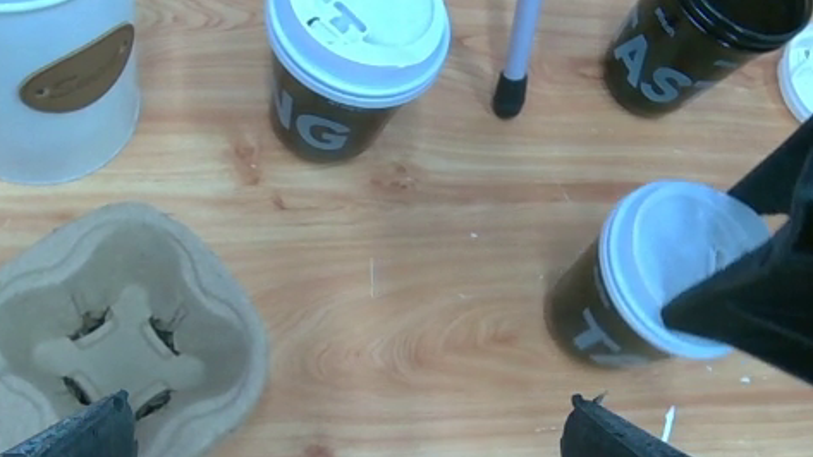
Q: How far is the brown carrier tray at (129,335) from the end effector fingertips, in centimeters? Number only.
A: 21.2
